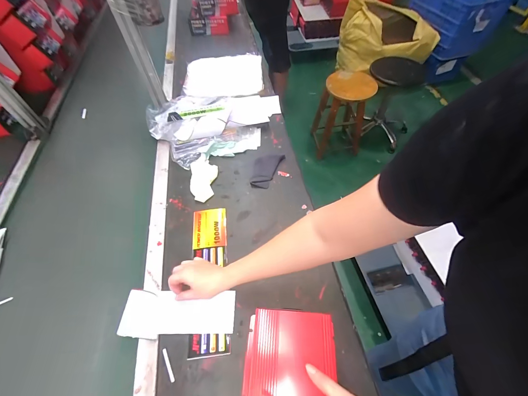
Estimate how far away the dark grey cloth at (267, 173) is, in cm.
76.1
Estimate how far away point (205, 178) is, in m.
0.741
